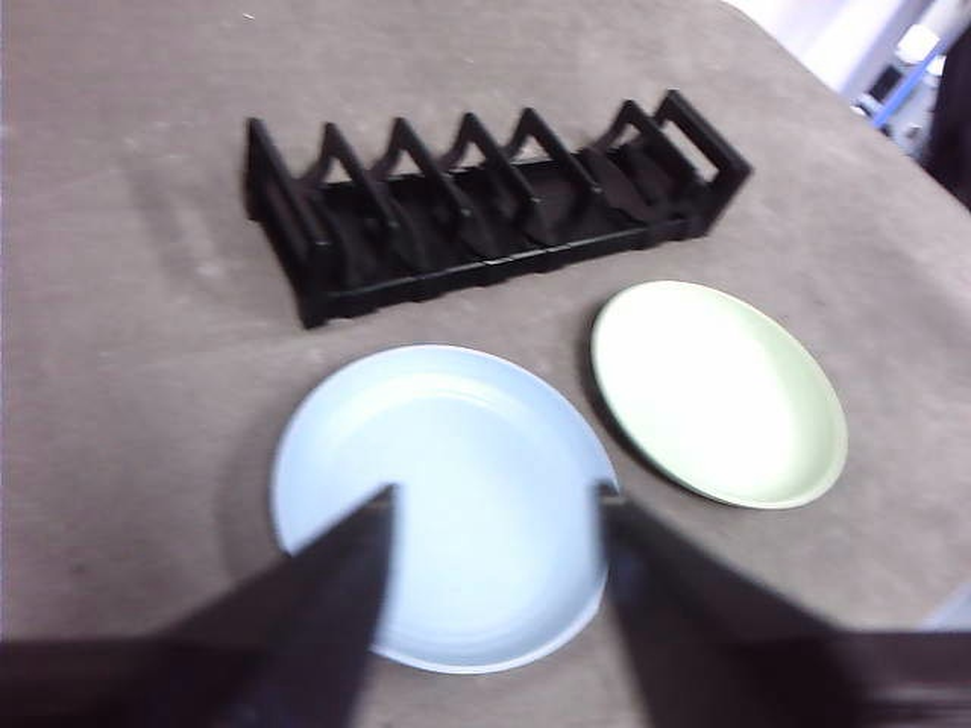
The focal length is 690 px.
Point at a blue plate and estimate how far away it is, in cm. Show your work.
Location: (439, 499)
Endpoints: (332, 373), (572, 636)
Span in the image = √((572 - 332)² + (636 - 373)²) = 356 px
Real span ≈ 19.9 cm
Distance = focal length × real span / span in the image = 690 × 19.9 / 356 = 38.6 cm
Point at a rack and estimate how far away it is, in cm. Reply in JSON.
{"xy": [487, 205], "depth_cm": 55.9}
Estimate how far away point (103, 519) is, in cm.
34.6
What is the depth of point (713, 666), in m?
0.081
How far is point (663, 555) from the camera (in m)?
0.098
